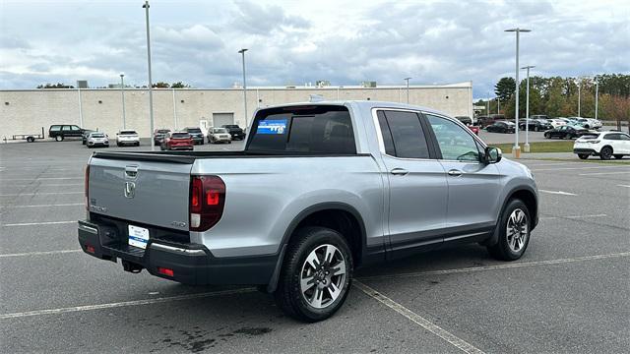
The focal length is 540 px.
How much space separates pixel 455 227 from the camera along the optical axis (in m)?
5.67

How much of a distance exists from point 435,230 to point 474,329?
1343 millimetres

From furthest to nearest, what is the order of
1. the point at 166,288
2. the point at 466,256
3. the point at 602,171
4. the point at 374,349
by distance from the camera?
the point at 602,171 > the point at 466,256 > the point at 166,288 > the point at 374,349

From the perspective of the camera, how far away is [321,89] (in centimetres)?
7075

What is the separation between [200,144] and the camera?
166 feet

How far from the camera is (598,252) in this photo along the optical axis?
23.0 feet

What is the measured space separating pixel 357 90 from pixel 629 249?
216 feet

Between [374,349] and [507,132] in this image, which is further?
[507,132]

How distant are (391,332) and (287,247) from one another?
1.05m

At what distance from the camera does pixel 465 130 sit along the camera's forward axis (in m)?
6.07

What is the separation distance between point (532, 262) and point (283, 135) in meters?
3.40

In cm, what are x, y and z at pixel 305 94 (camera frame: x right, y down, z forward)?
(-123, -1078, 7056)

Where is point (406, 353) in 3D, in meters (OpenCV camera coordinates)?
(0.65, 1.27, 3.86)

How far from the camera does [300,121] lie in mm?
5570

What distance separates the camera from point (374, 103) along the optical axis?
207 inches

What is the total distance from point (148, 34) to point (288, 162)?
1123 inches

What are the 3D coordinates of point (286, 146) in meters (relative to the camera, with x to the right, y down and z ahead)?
(-0.30, -0.33, 5.66)

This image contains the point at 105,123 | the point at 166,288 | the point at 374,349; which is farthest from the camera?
the point at 105,123

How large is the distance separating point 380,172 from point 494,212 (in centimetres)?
198

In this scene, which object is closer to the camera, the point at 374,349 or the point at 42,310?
the point at 374,349

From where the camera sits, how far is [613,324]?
14.5 feet

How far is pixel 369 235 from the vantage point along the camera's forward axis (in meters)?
4.84
